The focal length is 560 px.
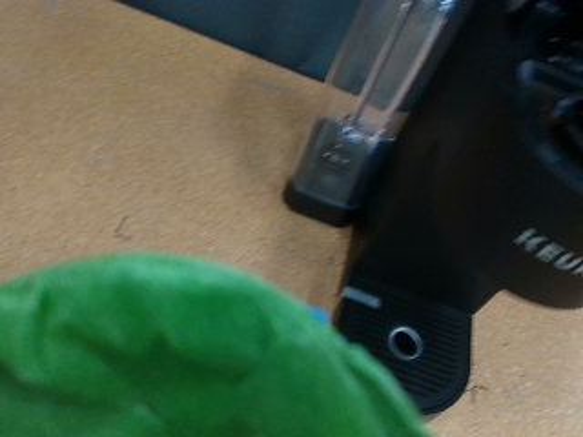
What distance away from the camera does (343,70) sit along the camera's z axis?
0.424 m

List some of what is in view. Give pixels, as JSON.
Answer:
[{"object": "blurred green mass", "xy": [164, 355]}]

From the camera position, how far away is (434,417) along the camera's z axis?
45.8 cm

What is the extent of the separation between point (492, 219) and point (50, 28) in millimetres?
530

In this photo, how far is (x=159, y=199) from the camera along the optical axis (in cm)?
51.2

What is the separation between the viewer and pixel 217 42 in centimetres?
67.7

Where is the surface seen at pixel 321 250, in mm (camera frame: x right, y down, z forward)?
(20, 31, 529)

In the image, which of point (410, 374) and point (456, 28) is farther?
point (410, 374)

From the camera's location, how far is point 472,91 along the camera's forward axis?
328 millimetres

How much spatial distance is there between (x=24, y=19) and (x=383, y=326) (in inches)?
19.56

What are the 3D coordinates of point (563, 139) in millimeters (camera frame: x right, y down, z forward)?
(128, -38, 274)

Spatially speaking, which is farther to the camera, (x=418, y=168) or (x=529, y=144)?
(x=418, y=168)

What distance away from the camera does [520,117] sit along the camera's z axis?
0.269 metres

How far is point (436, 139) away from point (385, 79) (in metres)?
0.053

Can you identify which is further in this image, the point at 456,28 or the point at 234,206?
the point at 234,206

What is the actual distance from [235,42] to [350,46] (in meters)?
0.317

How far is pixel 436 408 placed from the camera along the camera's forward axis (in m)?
0.432

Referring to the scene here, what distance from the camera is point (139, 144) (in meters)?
0.544
